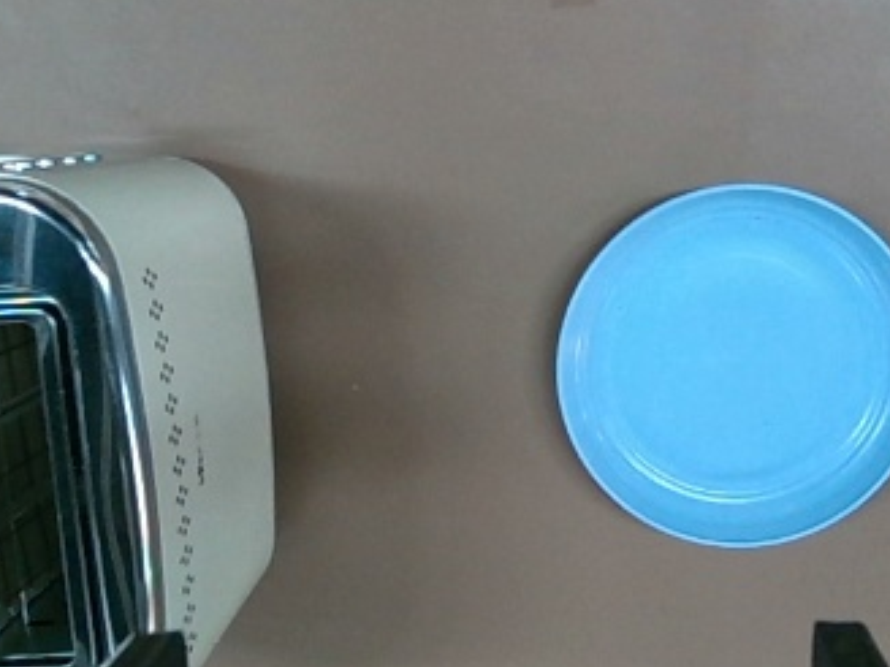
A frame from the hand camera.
Tell me: right or left, which direction moves the gripper toward the blue plate seen at (744, 364)?

Right

Along the gripper's pointing axis, does a displacement of 0.8 m bring the fingertips beyond the plane level with the blue plate seen at (744, 364)? Write 1 for yes and 0 for no.

1

